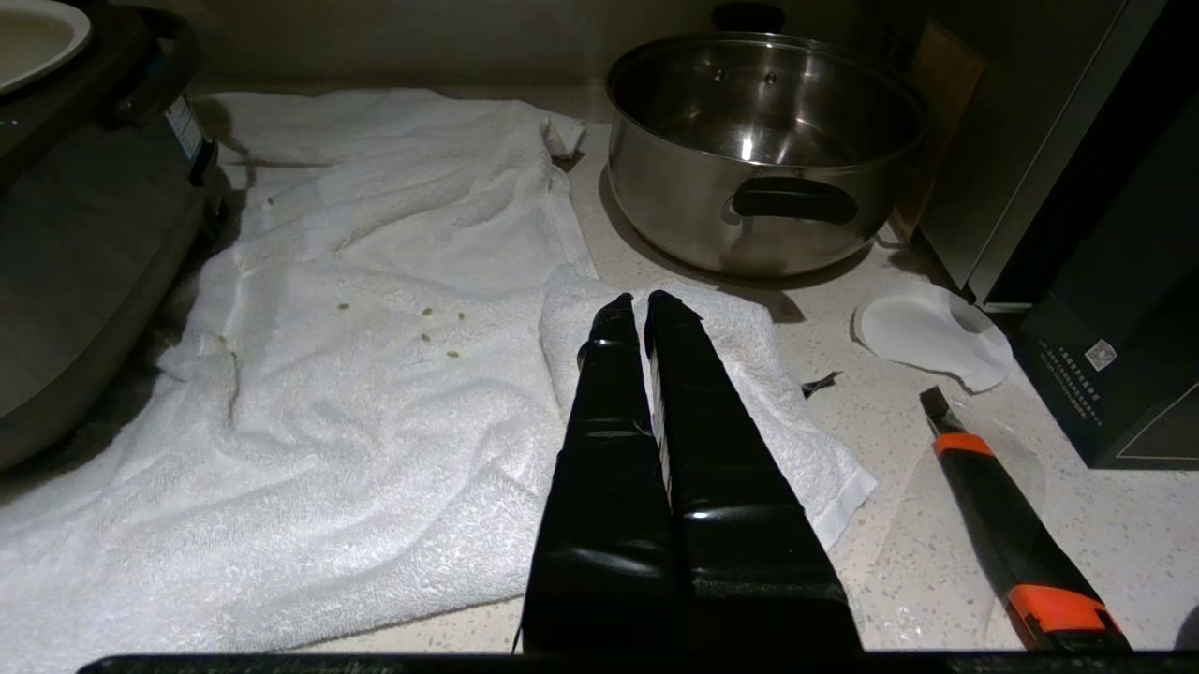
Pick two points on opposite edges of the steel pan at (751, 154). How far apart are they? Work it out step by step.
Real size ~ 22.0 cm
Endpoints: (608, 154), (917, 154)
Size in pixels = 917 - 608 = 309 px
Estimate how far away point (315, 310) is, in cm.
43.1
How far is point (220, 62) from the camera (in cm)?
63.9
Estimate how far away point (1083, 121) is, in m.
0.335
